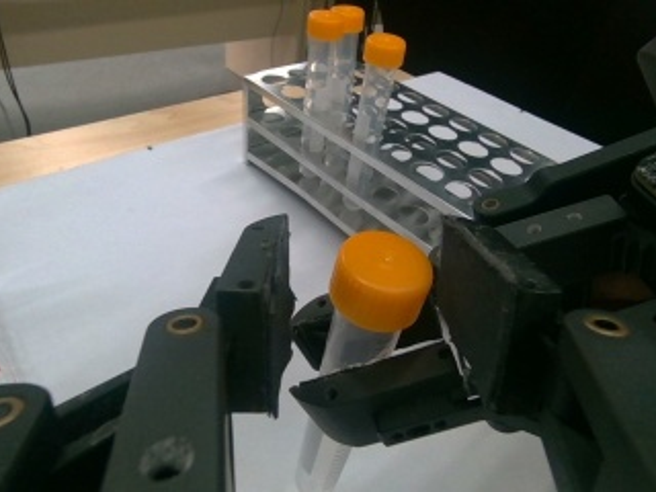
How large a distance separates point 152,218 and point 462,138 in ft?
0.689

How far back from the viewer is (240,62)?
2.055 meters

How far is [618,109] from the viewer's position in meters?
0.924

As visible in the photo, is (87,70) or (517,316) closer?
(517,316)

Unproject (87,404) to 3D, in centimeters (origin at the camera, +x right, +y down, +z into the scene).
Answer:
(-3.6, 2.4, 6.6)

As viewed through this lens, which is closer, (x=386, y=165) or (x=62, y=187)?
(x=386, y=165)

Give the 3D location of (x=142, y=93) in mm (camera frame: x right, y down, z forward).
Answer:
(-815, -671, 1933)

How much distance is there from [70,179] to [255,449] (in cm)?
24.4

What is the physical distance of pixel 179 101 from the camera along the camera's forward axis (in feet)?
6.277

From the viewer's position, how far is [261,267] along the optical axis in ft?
0.273

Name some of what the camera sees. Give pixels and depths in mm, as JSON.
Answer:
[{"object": "orange-capped tube", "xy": [363, 316], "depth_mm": 92}]

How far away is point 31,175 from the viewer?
1.150ft

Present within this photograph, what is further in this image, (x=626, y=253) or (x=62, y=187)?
(x=62, y=187)

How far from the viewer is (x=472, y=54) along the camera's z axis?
1.186 meters

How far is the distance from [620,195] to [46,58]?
151.9 cm

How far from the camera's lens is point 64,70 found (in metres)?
2.023

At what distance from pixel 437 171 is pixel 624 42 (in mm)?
881

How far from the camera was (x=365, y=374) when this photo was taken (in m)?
0.104
